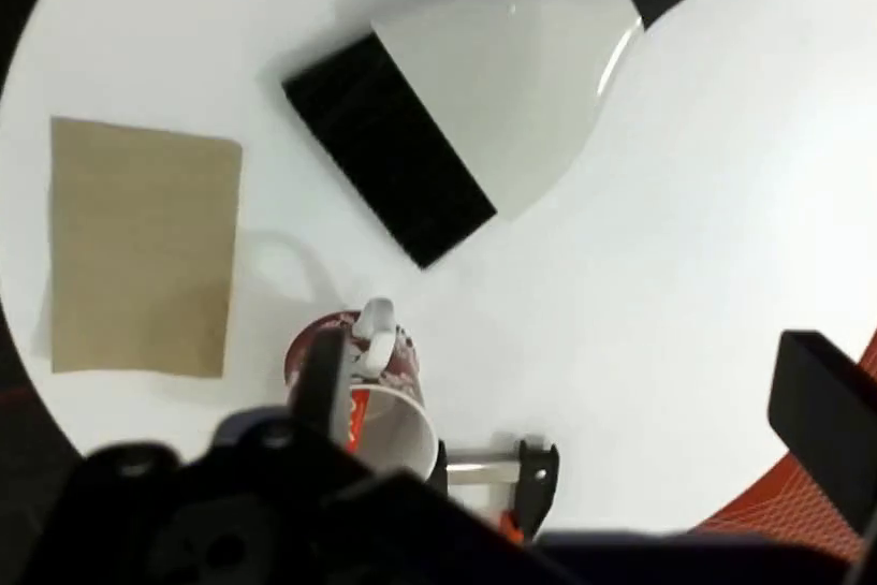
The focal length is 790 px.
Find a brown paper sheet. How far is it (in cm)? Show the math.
Location: (143, 184)
Endpoints: (52, 245), (233, 250)
Apparent span = √((233 - 52)² + (250 - 245)²) = 181 px
True span ≈ 10.7 cm
Depth = focal length × true span / apparent span = 790 × 10.7 / 181 = 46.7 cm
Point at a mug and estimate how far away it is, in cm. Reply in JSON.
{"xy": [391, 433], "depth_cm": 52.1}
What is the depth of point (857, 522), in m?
0.132
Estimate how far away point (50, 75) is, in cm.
43.4
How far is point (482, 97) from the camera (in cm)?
45.2
